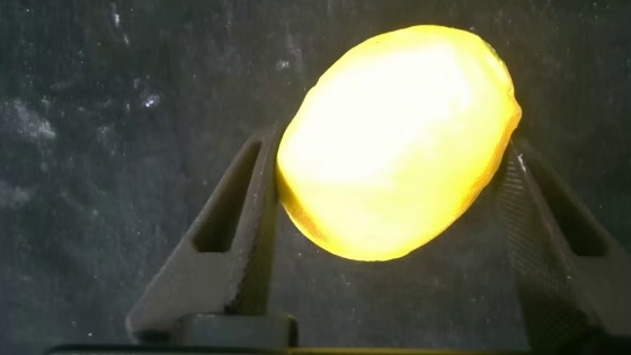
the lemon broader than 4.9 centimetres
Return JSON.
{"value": true}
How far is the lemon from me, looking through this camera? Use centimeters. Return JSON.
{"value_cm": 9.3}
